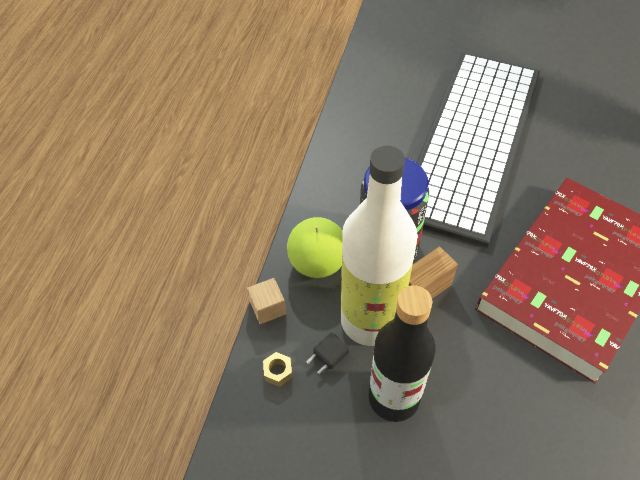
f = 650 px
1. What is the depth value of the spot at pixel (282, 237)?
Estimated at 885 mm.
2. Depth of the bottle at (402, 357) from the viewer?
About 613 mm.
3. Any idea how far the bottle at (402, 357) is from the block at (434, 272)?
About 202 mm apart.
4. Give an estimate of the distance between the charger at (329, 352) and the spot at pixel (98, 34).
Straight line: 1770 mm.
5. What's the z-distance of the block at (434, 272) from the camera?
The depth is 792 mm.
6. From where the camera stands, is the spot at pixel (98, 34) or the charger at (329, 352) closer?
The closer one is the charger at (329, 352).
